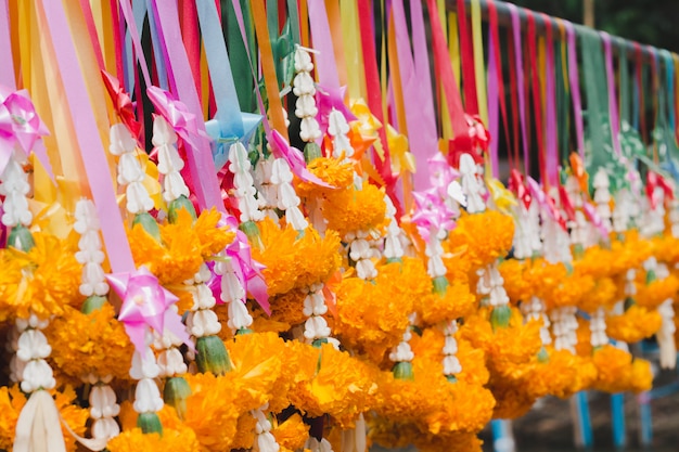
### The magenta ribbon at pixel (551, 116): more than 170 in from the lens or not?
no

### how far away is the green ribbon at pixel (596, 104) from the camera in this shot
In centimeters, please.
225.0

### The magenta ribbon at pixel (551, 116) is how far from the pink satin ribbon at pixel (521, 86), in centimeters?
8.2

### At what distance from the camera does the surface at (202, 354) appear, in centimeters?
144.6

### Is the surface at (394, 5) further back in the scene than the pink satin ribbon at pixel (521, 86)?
no

